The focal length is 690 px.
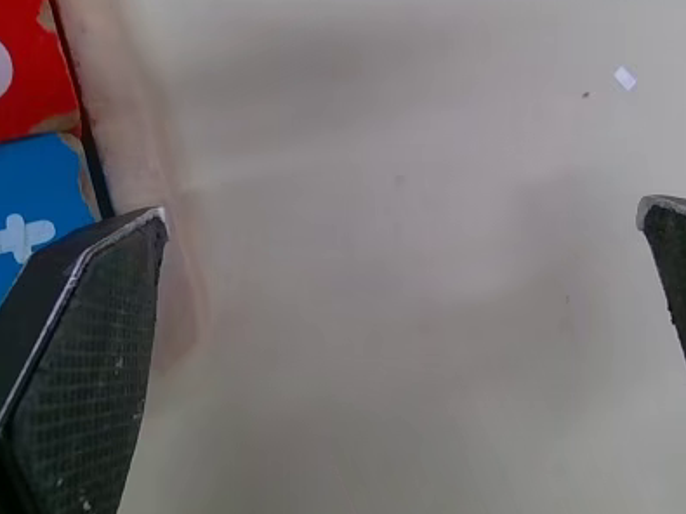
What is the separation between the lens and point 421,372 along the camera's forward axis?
4.59 inches

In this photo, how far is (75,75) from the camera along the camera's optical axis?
110mm

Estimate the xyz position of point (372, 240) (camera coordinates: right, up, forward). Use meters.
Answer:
(0.005, 0.003, 0.121)

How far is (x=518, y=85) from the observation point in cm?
13.8

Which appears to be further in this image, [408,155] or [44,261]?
[408,155]

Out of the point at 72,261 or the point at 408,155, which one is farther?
the point at 408,155

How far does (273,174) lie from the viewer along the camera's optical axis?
0.389 feet

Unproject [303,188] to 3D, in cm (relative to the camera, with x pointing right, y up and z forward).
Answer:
(-0.7, 1.2, 12.0)

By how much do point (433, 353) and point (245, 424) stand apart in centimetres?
3.4

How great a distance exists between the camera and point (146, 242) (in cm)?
9.0

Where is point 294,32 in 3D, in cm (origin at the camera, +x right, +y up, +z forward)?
(-0.9, 4.3, 12.7)

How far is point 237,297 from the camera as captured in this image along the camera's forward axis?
0.363 ft

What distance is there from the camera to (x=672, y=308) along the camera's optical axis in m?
0.10

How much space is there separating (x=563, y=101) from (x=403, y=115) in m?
0.04

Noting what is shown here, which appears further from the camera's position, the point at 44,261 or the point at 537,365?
the point at 537,365

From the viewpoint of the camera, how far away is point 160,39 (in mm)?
117

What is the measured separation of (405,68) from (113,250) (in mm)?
75

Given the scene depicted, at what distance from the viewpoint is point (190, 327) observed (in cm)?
10.6

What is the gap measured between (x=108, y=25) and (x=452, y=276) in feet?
0.24

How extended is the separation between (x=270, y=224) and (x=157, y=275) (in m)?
0.03
